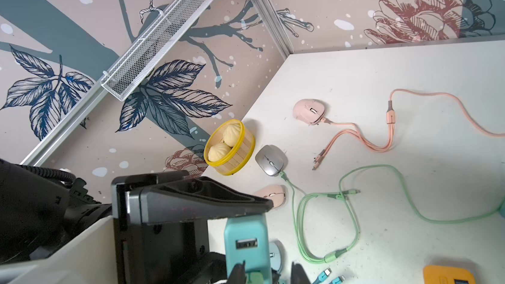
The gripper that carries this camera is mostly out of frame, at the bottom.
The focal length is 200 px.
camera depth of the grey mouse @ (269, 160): 0.54 meters
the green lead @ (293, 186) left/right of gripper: Right
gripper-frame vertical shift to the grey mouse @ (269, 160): 0.16 meters down
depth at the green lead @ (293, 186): 0.48 meters
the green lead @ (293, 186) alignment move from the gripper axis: 0.06 meters to the right and 0.18 meters down
